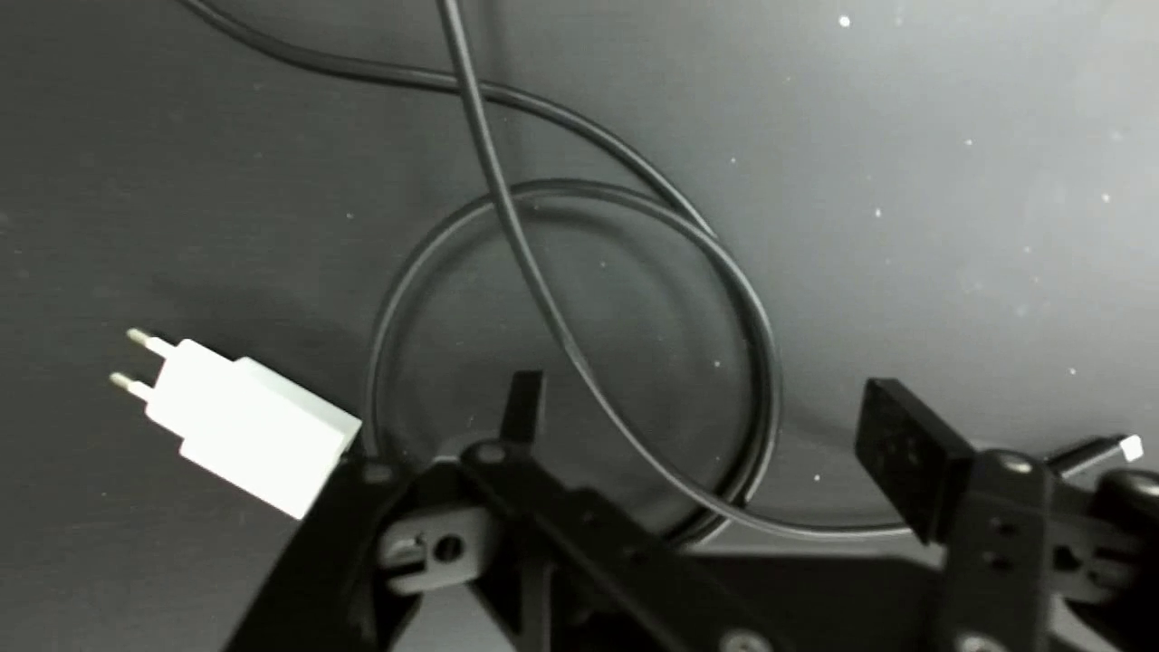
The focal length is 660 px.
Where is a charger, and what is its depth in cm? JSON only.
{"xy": [258, 426], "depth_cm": 24.2}
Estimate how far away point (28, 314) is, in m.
0.25
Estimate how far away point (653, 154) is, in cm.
22.1
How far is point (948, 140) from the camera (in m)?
0.21
